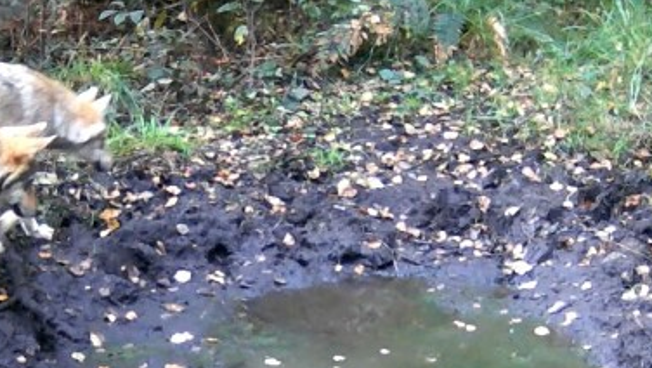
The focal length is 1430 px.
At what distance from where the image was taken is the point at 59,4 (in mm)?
12565

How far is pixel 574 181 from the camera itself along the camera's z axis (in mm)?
10877

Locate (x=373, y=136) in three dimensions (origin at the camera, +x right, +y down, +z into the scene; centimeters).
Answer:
(39, -39, 1190)

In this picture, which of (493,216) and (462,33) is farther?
(462,33)

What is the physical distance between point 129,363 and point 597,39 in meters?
5.73

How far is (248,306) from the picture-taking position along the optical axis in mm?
9782

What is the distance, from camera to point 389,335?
9.42 m

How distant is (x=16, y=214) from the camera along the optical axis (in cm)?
998

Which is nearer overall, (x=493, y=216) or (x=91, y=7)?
(x=493, y=216)

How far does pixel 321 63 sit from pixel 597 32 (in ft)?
7.98

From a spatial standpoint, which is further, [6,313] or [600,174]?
[600,174]

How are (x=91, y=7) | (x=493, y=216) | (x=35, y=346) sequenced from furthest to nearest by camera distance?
(x=91, y=7)
(x=493, y=216)
(x=35, y=346)

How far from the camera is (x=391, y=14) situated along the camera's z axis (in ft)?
42.6

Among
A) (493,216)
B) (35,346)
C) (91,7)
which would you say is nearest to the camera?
(35,346)

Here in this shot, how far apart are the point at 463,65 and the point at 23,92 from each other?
4362 millimetres

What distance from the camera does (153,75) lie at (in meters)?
12.3

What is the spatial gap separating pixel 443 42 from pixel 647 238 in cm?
360

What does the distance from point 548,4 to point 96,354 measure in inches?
250

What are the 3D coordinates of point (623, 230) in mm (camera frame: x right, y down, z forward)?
(2089, 329, 10245)

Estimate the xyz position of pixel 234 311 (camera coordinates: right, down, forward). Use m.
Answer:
(-0.62, 0.87, 9.70)

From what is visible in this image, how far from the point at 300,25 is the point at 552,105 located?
265cm

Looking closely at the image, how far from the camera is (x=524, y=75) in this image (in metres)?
12.6

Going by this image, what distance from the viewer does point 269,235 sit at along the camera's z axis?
10.5 m
